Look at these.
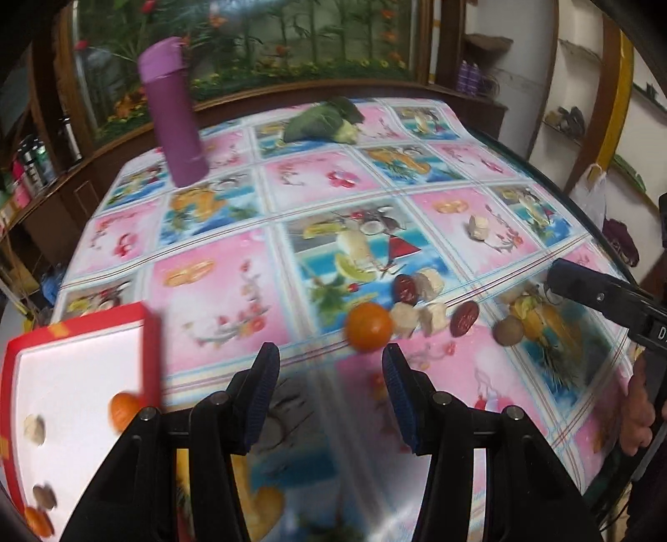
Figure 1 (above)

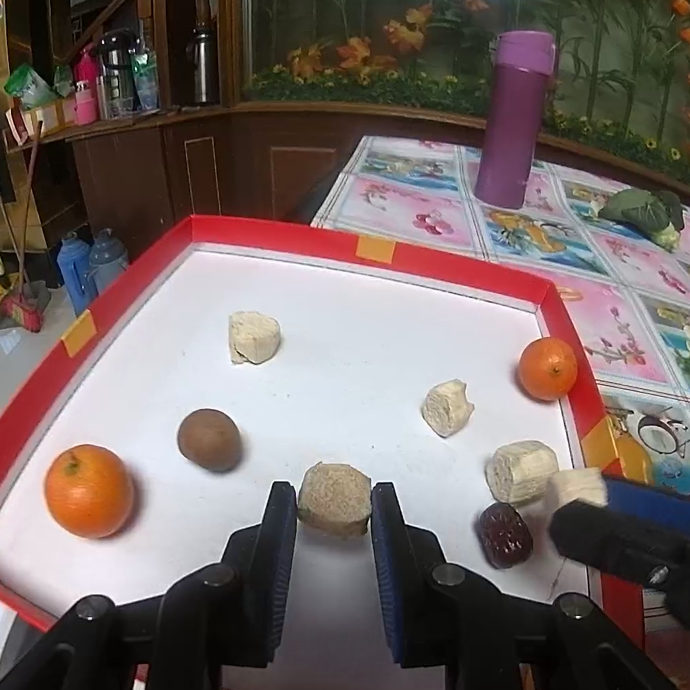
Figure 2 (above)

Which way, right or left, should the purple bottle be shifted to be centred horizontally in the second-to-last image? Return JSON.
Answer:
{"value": "right"}
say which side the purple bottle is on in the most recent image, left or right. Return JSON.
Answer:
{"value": "right"}
